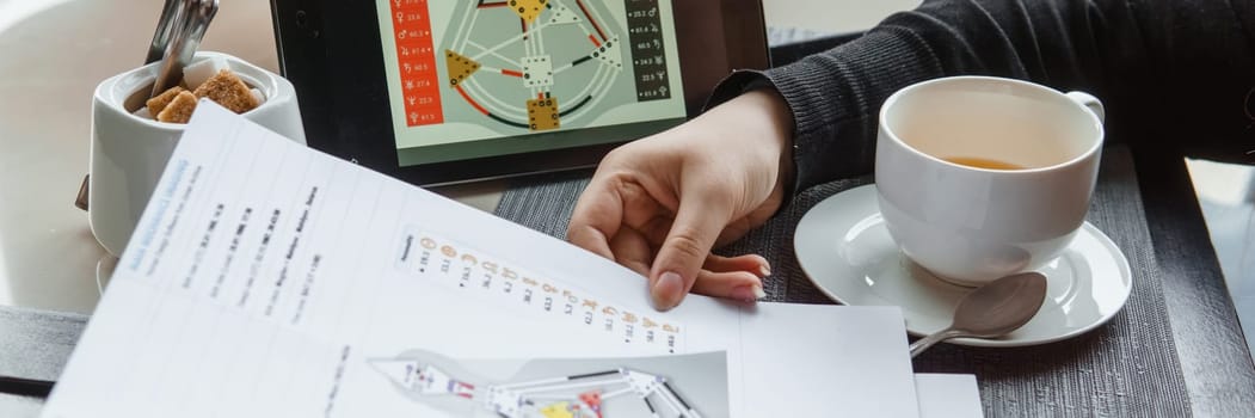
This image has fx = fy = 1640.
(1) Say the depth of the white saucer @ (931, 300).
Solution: 74.6 cm
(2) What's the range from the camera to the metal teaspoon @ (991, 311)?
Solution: 72.3 cm
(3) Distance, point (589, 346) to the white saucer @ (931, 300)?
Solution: 17.6 cm
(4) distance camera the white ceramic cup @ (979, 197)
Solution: 70.8 cm
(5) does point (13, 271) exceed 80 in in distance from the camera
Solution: no
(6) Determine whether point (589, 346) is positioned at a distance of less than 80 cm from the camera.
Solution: yes
